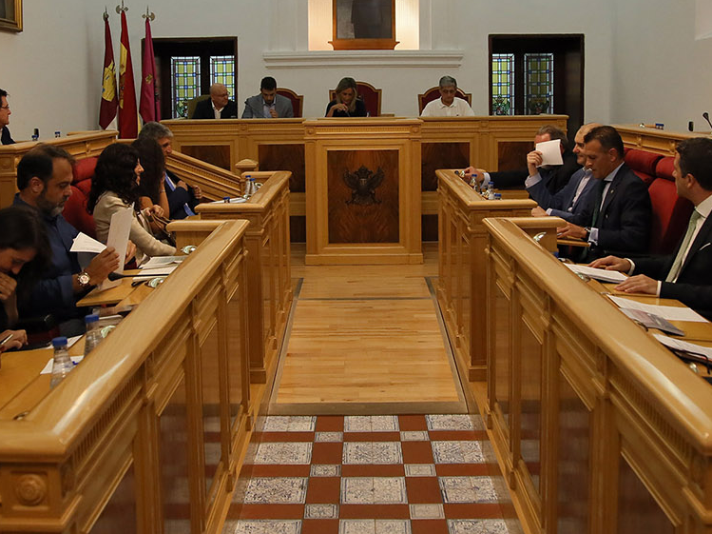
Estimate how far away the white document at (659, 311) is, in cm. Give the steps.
Opposite edges: (617, 304), (706, 319)
True size ≈ 32.8 cm
Apparent size = √((706 − 617)² + (319 − 304)²) = 90 px
Focal length ≈ 770 px
Distance = focal length × true size ÷ apparent size = 770 × 32.8 ÷ 90 = 280.6 cm
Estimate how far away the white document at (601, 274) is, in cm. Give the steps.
Opposite edges: (566, 266), (626, 279)
True size ≈ 27.3 cm
Apparent size = √((626 − 566)² + (279 − 266)²) = 61 px
Distance = focal length × true size ÷ apparent size = 770 × 27.3 ÷ 61 = 344.6 cm
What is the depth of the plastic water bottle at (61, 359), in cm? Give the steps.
Opposite edges: (58, 336), (56, 386)
True size ≈ 13.8 cm
Apparent size = √((58 − 56)² + (386 − 336)²) = 50 px
Distance = focal length × true size ÷ apparent size = 770 × 13.8 ÷ 50 = 212.5 cm
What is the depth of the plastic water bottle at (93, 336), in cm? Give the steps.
Opposite edges: (92, 313), (92, 351)
True size ≈ 10.9 cm
Apparent size = 351 − 313 = 38 px
Distance = focal length × true size ÷ apparent size = 770 × 10.9 ÷ 38 = 220.9 cm
